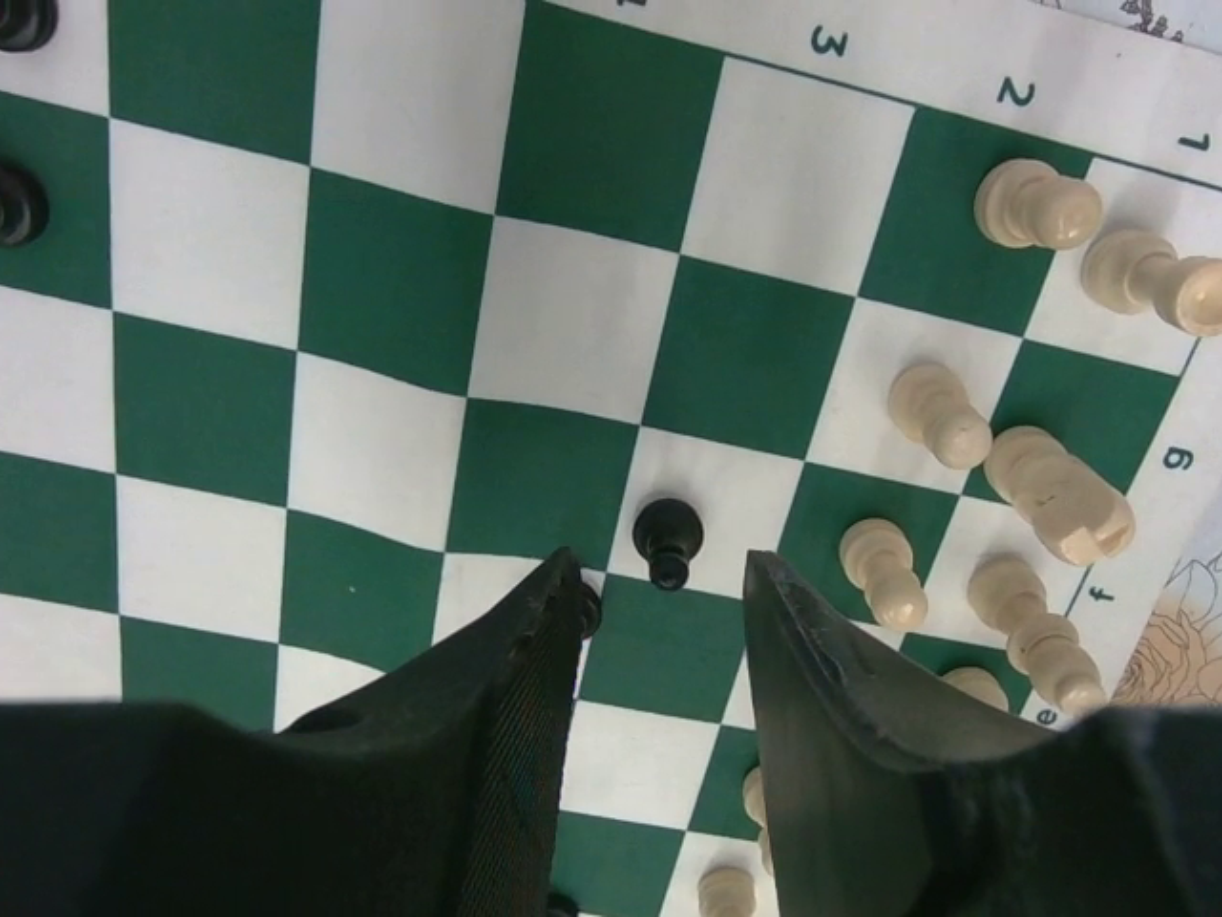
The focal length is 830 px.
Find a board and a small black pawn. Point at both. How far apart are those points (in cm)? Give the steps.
Board: pixel (495, 268), depth ≈ 16.1 cm
Small black pawn: pixel (669, 533), depth ≈ 17.9 cm
Gap across the image ≈ 6.3 cm
Depth gap = 17.9 − 16.1 = 1.8 cm
Total distance = √(gap across the image² + depth gap²) = √(6.3² + 1.8²) = 6.6 cm
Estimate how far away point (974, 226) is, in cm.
16.3
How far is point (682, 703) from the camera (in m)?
0.206
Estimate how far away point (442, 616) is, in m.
0.194
